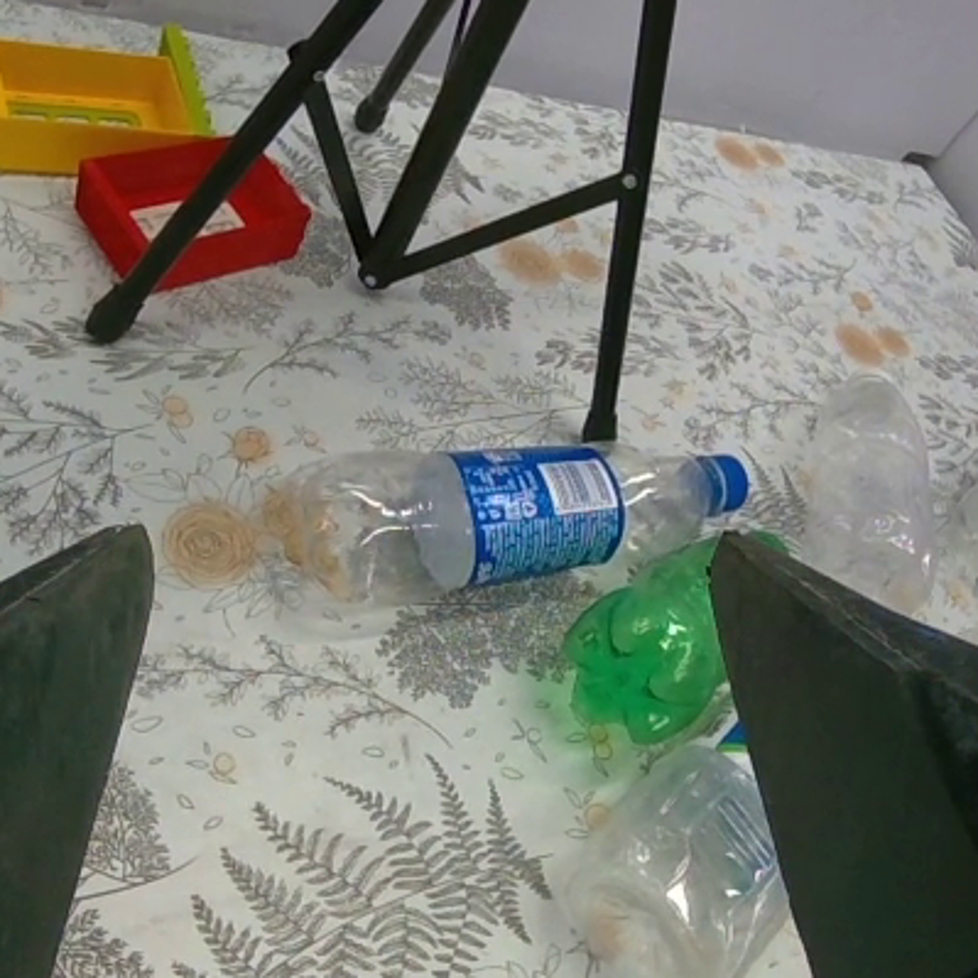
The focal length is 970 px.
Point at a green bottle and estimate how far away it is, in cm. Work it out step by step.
Position in the image: (643, 648)
Opposite edges: (639, 571), (649, 742)
Size in pixels = sqrt((649 - 639)**2 + (742 - 571)**2) = 171 px
Actual size ~ 7.0 cm
Distance from the camera = focal length * actual size / size in pixels = 970 * 7.0 / 171 = 39.7 cm
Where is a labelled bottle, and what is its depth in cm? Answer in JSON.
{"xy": [871, 513], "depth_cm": 57.5}
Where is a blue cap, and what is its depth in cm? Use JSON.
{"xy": [724, 471], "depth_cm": 47.9}
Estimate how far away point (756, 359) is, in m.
0.625
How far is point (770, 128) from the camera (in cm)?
84.3
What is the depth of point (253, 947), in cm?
32.2
